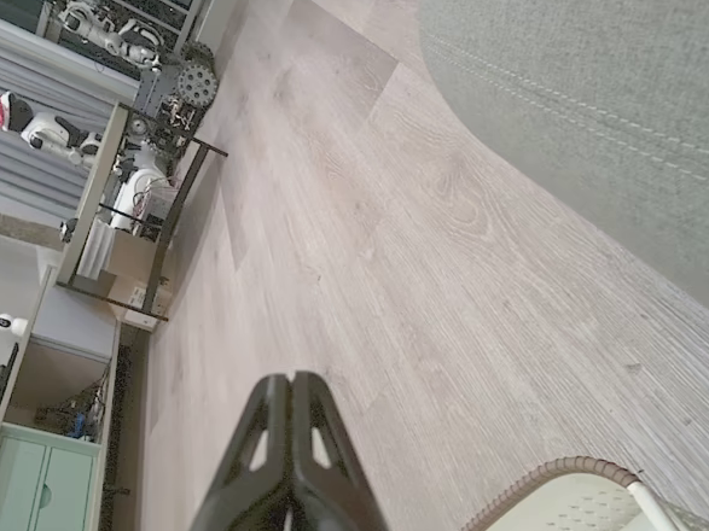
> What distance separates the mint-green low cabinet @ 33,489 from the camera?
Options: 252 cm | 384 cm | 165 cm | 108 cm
165 cm
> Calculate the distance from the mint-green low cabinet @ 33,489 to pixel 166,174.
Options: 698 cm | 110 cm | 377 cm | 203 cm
203 cm
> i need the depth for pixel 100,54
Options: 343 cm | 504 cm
343 cm
